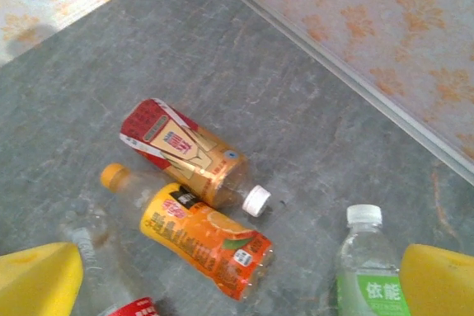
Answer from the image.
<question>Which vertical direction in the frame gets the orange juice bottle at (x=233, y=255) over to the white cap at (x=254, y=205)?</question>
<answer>up</answer>
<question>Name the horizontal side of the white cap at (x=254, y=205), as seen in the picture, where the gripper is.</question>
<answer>left</answer>
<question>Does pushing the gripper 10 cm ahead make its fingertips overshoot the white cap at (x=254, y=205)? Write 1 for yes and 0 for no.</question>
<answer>0</answer>
